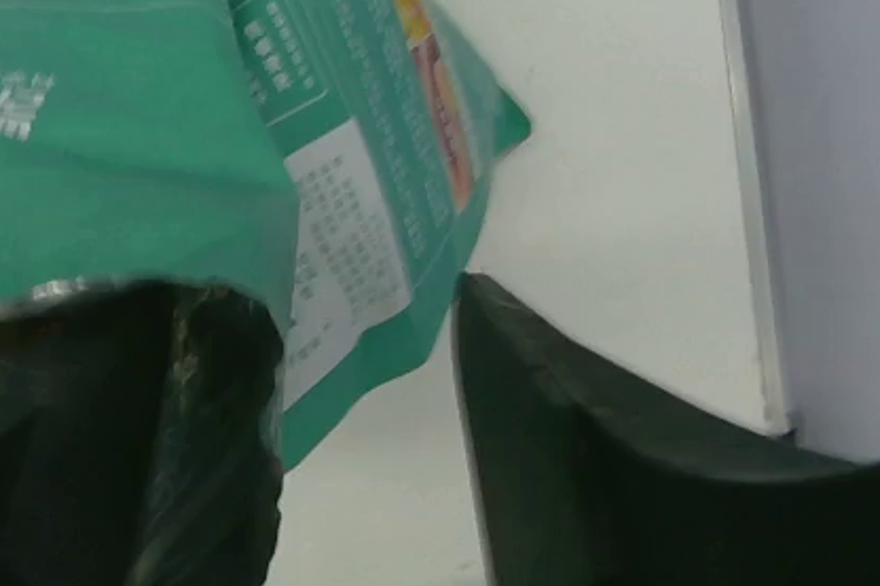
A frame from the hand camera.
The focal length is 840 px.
[request] How far off are the gripper fingertips from the green pouch, in meters? Round it. Use a full sentence.
[reply] Measured at the fingertips, my distance to the green pouch is 0.05 m.
